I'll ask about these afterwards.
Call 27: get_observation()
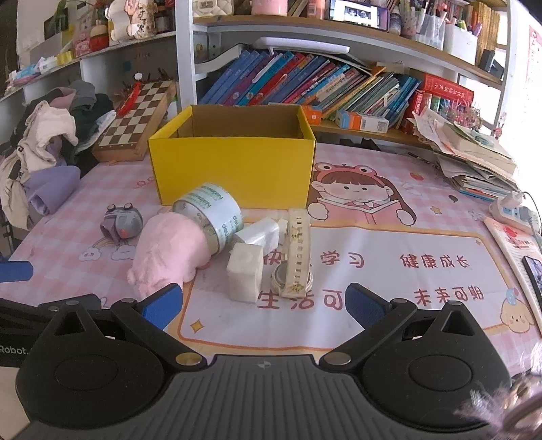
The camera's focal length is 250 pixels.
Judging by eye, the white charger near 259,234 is 288mm from the camera.
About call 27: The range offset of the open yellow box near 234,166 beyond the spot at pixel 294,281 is 112mm.
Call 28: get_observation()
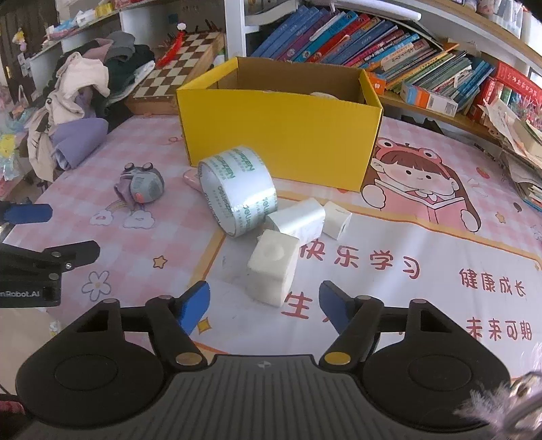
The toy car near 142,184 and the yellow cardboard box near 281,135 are 171mm apart.
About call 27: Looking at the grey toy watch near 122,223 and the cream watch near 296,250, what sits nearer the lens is the cream watch.
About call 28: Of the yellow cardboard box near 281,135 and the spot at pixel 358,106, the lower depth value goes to the spot at pixel 358,106.
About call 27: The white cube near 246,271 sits 236mm from the camera.
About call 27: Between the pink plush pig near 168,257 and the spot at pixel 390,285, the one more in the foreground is the pink plush pig near 168,257.
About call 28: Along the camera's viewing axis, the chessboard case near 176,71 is 468mm out.
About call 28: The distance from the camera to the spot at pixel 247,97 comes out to 248mm.
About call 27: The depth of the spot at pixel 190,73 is 534mm.
